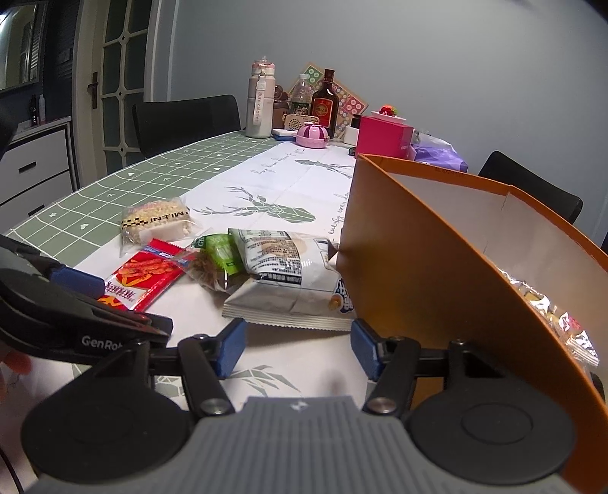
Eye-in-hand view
Q: How far is the point at (x=414, y=38) from me, looking through this camera (mm)? Roughly is fine.
A: 703 millimeters.
Q: which is nearer, the point at (x=212, y=334) or the point at (x=393, y=411)
A: The point at (x=393, y=411).
Q: From the camera's viewpoint, is the point at (x=310, y=357) closer in than the point at (x=516, y=346)? Yes or no?
A: No.
